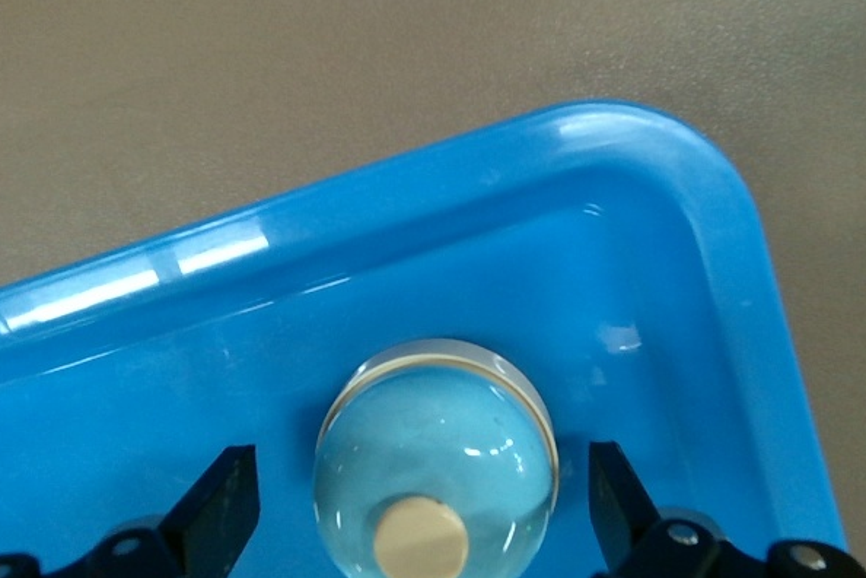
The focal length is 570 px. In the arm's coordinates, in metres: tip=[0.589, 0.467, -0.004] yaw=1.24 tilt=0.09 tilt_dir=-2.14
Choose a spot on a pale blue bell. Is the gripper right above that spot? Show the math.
Pale blue bell: pixel (435, 472)
Spot straight below the gripper: (422, 453)
Error right in the image ≈ 0.009 m
Error up in the image ≈ 0.016 m (as if seen from straight overhead; perspective puts the point's pixel below the landing spot)
Image right, in the arm's axes = (cos(yaw), sin(yaw)) = (cos(1.24), sin(1.24)) = (0.325, 0.946)
Image up, in the arm's axes = (-sin(yaw), cos(yaw)) = (-0.946, 0.325)
Move = error right · image right + error up · image up = 0.009 · (0.325, 0.946) + 0.016 · (-0.946, 0.325) = (-0.012, 0.014) m
Target = tip + move = (0.589, 0.467) + (-0.012, 0.014) = (0.577, 0.481) m
Distance to move = √((-0.012)² + 0.014²) = 0.018 m
Lined up (within 0.02 m)? 0.018 < 0.02, so yes
